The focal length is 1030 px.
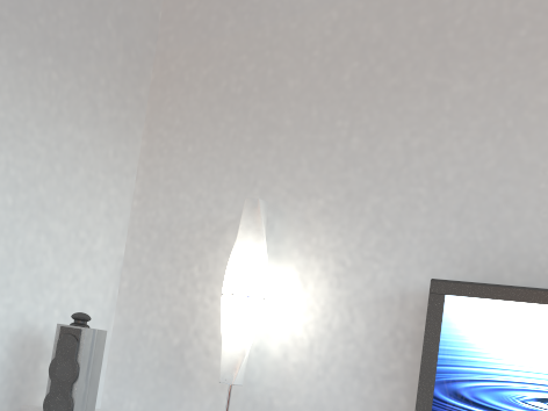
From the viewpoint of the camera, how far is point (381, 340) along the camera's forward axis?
5.15 metres

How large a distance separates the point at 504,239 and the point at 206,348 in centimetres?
176

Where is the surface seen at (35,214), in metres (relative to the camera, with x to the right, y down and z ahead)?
(-1.29, 0.05, 5.48)

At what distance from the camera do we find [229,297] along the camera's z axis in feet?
16.9

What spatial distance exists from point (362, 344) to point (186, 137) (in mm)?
1681

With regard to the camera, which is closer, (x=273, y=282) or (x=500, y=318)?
(x=500, y=318)

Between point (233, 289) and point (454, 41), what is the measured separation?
1.67 metres

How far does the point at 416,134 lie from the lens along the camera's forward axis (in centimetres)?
527

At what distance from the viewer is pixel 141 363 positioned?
5900mm

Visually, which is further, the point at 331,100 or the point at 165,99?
the point at 165,99

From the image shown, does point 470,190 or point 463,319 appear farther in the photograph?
point 470,190

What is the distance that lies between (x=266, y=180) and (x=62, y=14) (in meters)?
1.45

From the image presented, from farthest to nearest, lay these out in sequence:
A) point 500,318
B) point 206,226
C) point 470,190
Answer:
point 206,226, point 470,190, point 500,318

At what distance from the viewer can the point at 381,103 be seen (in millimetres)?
5407

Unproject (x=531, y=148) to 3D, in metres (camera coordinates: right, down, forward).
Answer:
(1.20, -0.27, 4.95)

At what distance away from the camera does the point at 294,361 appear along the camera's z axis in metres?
5.38

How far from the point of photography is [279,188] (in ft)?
18.5

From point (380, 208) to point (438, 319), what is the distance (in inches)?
30.2

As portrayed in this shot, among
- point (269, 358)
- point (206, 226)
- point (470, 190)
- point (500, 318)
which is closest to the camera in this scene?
point (500, 318)

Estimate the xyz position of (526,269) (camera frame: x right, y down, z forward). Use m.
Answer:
(1.16, 0.30, 4.84)

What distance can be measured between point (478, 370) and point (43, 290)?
2376 millimetres

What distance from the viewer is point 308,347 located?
5.35 metres

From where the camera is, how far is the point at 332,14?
18.6 feet
